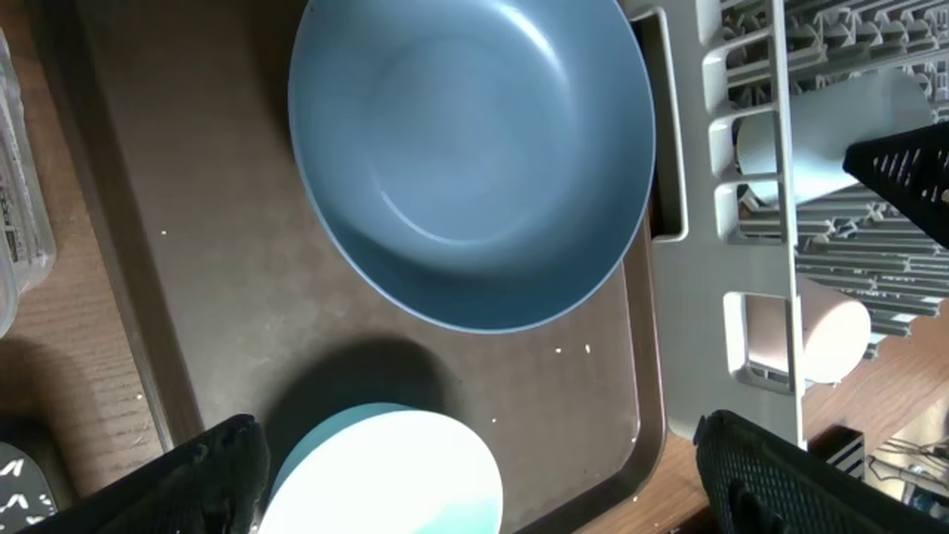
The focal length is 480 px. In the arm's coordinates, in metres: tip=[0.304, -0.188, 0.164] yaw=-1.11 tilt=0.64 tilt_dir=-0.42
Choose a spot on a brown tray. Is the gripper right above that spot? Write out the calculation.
Brown tray: at (269, 338)
Going straight down, the gripper lands at: (308, 313)
Offset right in the picture ~ -0.019 m
Offset up in the picture ~ -0.012 m
Picture right, in the arm's axes = (cos(yaw), sin(yaw)) = (cos(-1.11), sin(-1.11)) = (0.445, -0.896)
Picture up, in the arm's axes = (-sin(yaw), cos(yaw)) = (0.896, 0.445)
Move = offset right * picture right + offset up * picture up = -0.019 * (0.445, -0.896) + (-0.012) * (0.896, 0.445) = (-0.019, 0.012) m
New position = tip + move = (0.304, -0.188) + (-0.019, 0.012) = (0.285, -0.176) m
Length of the move = sqrt((-0.019)**2 + 0.012**2) = 0.022 m
Lined up (within 0.02 m)? 0.022 >= 0.02, so no
